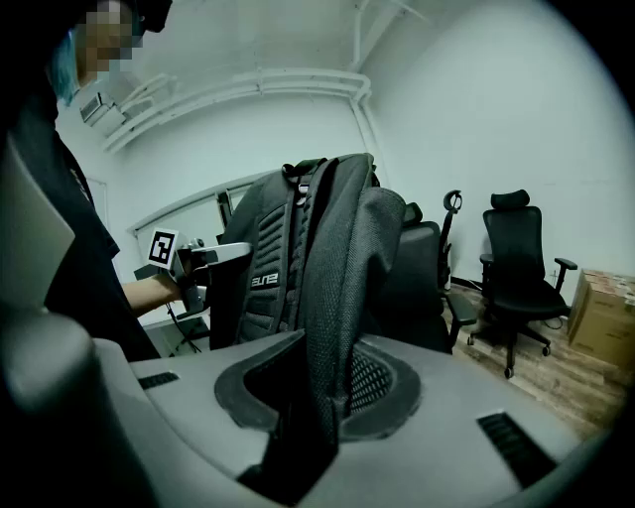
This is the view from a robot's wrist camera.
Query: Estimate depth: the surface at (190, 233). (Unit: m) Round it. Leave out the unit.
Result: 1.47
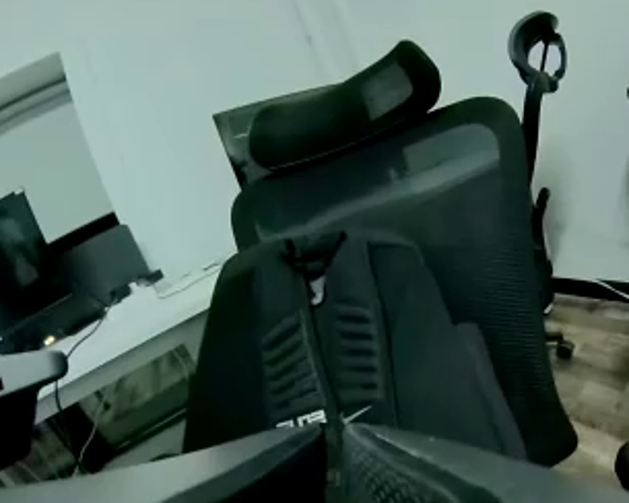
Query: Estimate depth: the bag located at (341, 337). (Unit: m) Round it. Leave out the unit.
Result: 0.36
